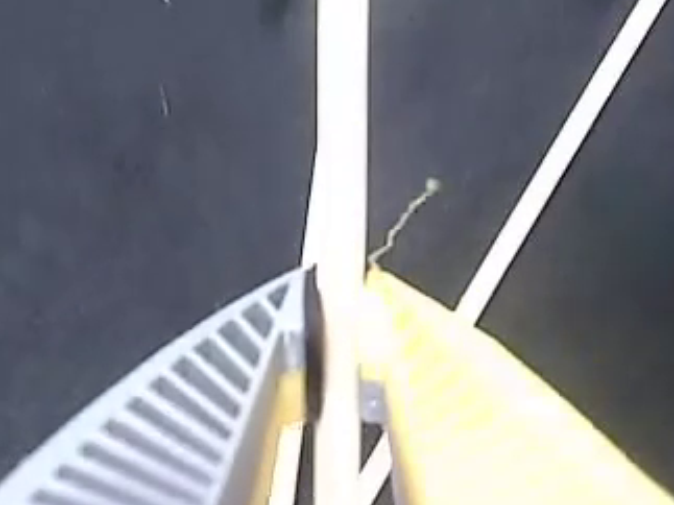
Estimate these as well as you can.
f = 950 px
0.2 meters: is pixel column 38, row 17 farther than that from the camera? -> Yes
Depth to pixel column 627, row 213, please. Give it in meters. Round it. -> Pixel column 627, row 213 has a depth from the camera of 0.23 meters.
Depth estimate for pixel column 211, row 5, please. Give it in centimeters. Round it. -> Pixel column 211, row 5 is at a depth of 23 centimeters.
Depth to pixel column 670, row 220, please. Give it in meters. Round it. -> The range from the camera to pixel column 670, row 220 is 0.23 meters.
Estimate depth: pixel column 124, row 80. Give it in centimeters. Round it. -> Along the camera's viewing axis, pixel column 124, row 80 is 24 centimeters out.
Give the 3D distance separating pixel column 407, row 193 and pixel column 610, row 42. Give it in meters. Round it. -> In the real scene, pixel column 407, row 193 and pixel column 610, row 42 are separated by 0.06 meters, point to point.
